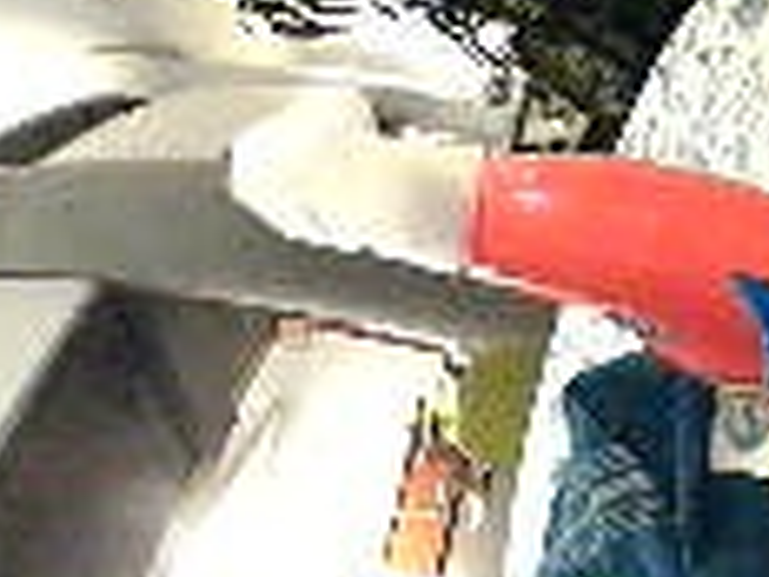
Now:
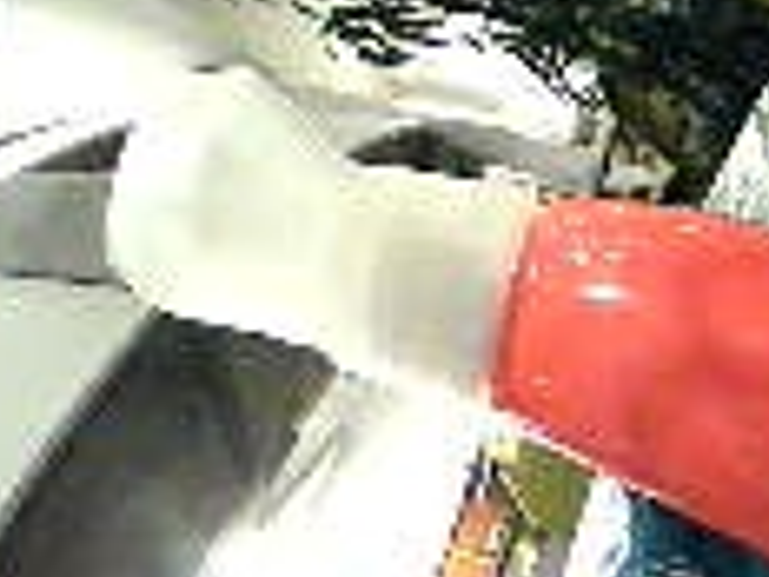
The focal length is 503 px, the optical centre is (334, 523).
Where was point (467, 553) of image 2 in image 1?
[416, 512]
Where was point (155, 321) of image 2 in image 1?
[92, 311]
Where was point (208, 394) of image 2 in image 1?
[147, 379]
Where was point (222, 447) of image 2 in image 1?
[166, 430]
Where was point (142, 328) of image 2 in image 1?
[79, 318]
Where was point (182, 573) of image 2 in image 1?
[141, 558]
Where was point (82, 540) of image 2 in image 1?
[40, 534]
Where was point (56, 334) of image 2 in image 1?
out of view
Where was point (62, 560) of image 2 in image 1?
[23, 556]
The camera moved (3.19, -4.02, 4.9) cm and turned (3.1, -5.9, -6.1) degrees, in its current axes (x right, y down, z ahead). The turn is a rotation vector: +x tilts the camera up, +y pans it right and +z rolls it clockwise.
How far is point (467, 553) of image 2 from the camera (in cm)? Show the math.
Match in image 1: (416, 512)
Lens distortion: small
Without the rotation = (416, 512) rotated by (-3.1, 5.9, 6.1) degrees = (470, 551)
Disparity in x = 470 - 467 = 3 px, too small to triangulate
Depth by eye ~ 578.9 cm
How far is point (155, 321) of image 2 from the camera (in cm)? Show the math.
Match in image 1: (92, 311)
Lens distortion: too large to triangulate
Depth by eye ~ 203.8 cm
